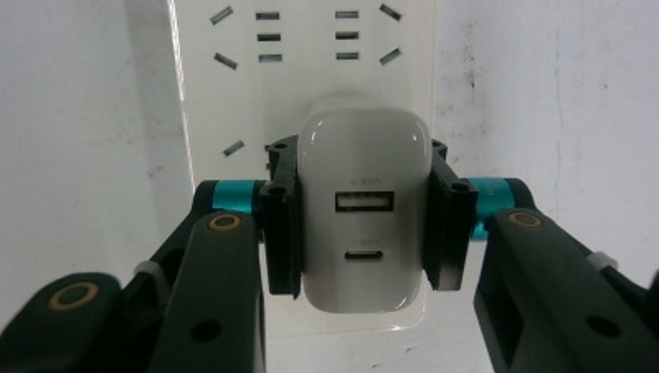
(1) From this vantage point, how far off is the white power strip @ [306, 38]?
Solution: 0.116 meters
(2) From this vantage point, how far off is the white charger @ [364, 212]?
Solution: 0.091 meters
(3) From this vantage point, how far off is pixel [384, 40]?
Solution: 0.118 meters
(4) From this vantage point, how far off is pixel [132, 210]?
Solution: 0.154 meters
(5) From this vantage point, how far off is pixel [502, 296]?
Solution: 0.072 meters
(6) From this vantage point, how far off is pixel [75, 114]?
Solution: 0.142 meters
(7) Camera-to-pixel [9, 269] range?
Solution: 0.156 meters
